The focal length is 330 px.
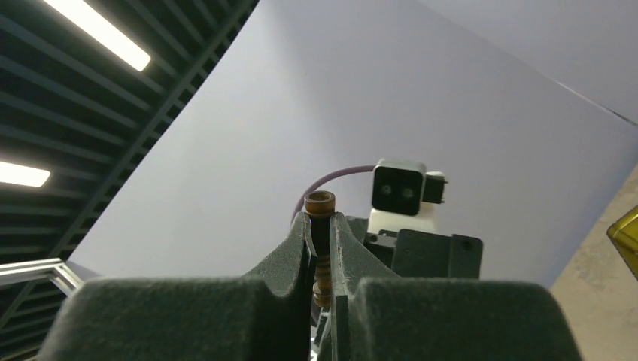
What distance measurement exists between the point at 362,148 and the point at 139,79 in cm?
210.4

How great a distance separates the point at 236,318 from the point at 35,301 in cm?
347.0

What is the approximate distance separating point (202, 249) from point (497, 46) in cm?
82.0

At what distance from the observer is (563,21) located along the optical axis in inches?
22.59

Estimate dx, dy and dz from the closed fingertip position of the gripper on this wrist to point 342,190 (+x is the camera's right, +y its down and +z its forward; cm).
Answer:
(4.1, -0.4, 58.7)

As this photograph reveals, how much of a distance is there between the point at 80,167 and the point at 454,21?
8.284 ft

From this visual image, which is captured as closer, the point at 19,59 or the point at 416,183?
the point at 416,183

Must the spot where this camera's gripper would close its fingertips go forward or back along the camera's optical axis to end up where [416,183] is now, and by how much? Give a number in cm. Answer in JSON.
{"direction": "forward", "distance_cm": 11.3}

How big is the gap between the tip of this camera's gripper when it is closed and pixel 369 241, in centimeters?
11.6

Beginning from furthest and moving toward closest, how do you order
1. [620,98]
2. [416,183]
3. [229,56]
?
[229,56], [620,98], [416,183]

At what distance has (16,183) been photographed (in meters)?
1.928

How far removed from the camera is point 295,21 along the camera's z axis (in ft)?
2.610

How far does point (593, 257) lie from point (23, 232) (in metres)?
2.997

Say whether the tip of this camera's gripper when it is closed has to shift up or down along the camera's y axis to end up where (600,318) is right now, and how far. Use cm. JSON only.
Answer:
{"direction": "down", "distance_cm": 18.3}

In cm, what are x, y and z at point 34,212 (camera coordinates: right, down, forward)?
(-193.3, 17.7, 215.0)

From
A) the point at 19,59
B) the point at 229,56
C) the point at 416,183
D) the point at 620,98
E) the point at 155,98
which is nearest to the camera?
the point at 416,183

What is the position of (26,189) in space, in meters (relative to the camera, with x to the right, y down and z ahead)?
(-1.884, 0.021, 2.038)

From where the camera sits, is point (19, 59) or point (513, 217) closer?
point (513, 217)

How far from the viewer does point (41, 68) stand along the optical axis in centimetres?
173.0

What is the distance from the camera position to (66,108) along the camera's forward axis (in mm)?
1956

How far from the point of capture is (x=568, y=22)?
1.871ft

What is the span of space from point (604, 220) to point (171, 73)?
99.46 inches

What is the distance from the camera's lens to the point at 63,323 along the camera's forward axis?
3.2 cm

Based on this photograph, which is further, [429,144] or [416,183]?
[429,144]

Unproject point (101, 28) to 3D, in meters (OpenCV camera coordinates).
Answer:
(-1.115, -0.785, 1.607)

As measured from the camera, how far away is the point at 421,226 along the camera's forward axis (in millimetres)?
266

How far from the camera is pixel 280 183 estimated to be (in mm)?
761
